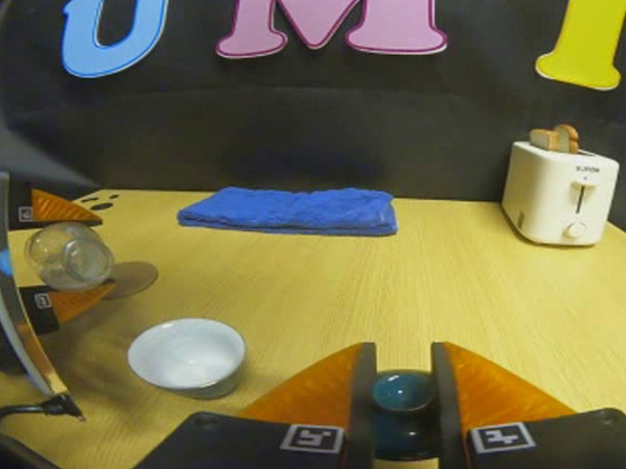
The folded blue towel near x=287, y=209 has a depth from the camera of 61.1 cm.
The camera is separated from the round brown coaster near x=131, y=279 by 42.3 cm.
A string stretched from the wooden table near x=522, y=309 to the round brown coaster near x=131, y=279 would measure 46.8 cm.
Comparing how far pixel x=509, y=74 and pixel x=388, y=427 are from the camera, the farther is pixel x=509, y=74.
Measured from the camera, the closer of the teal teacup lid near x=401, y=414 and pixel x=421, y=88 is the teal teacup lid near x=401, y=414.
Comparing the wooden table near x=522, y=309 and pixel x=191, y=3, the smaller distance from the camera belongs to the wooden table near x=522, y=309.
